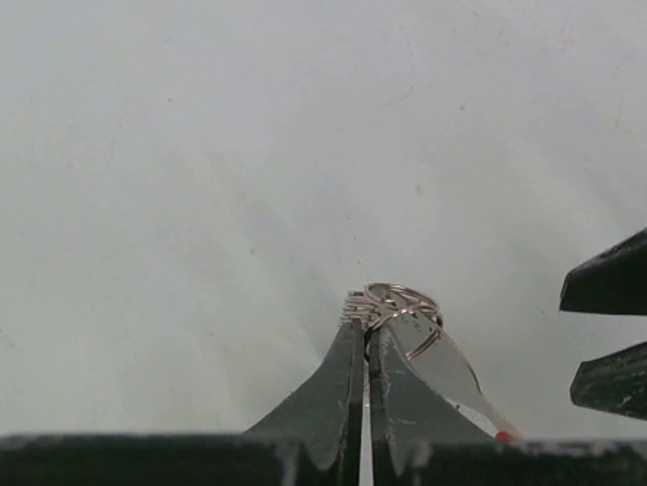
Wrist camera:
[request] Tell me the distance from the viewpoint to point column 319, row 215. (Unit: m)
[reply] 0.343 m
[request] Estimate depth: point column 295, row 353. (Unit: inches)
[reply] 11.7 in
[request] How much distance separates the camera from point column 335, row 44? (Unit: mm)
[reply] 419 mm
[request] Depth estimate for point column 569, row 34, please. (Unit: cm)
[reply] 43.1 cm
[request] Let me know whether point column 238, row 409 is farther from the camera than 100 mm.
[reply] yes
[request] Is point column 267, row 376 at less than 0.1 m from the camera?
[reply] no
